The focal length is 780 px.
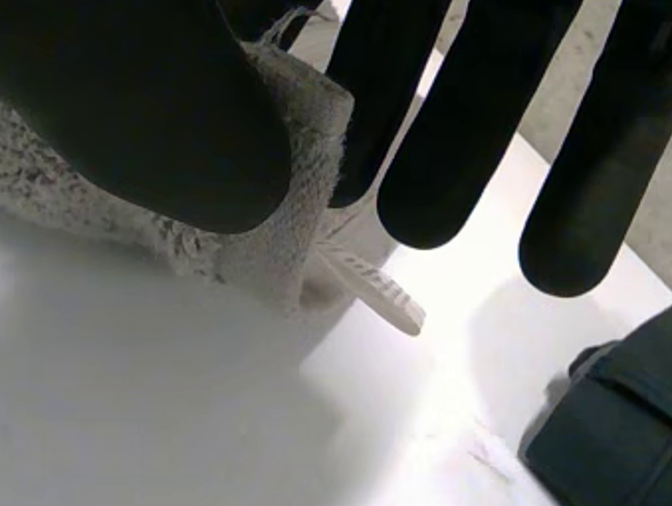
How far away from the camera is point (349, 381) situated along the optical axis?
22.8 centimetres

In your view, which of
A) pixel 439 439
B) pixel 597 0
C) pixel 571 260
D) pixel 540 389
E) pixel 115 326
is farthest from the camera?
pixel 597 0

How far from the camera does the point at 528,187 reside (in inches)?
19.46

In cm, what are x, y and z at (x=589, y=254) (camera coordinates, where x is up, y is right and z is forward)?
(0.0, 3.9, 12.0)

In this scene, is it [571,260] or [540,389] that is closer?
[571,260]

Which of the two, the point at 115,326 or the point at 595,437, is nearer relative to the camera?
the point at 115,326

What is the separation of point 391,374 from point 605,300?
23.9 centimetres

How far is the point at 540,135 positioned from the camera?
0.601 metres

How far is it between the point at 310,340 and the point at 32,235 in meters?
0.084

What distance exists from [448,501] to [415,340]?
0.209 feet

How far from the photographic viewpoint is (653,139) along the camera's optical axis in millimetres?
120

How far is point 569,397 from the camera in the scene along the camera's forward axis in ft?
0.846

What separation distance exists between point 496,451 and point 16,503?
0.161 m

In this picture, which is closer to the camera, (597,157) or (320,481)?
(597,157)

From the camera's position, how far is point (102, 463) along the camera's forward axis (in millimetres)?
155

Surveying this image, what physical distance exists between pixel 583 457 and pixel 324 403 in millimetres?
94

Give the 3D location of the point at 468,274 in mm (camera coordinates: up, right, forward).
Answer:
(-10, 57, 337)

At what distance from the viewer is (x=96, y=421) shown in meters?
0.161

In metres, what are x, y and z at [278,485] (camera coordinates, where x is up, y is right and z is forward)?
(-0.055, -0.014, 0.183)

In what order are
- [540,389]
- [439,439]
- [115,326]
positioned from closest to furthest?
[115,326]
[439,439]
[540,389]

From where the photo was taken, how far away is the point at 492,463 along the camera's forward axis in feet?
0.815

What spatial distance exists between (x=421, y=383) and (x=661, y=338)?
10.5cm

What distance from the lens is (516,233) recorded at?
41.5 cm
